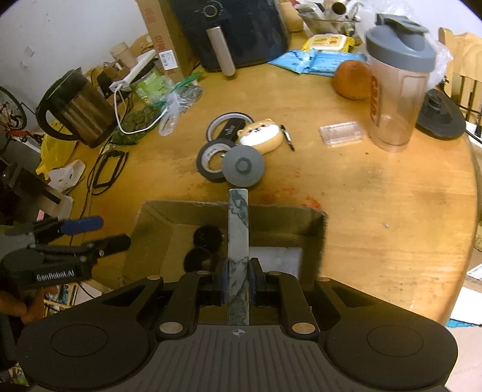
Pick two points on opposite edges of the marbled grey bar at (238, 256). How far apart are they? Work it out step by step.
Real size ~ 1.1 cm
Endpoints: (227, 256), (248, 256)
Size in the image = 248 - 227 = 21 px
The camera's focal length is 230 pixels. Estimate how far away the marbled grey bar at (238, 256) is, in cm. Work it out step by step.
Distance = focal length * real size / size in the image = 230 * 1.1 / 21 = 12.0 cm
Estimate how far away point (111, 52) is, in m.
0.418
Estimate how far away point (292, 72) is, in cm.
44.6
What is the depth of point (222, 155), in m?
0.387
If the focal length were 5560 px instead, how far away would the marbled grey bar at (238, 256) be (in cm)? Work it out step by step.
Distance = focal length * real size / size in the image = 5560 * 1.1 / 21 = 291.2 cm
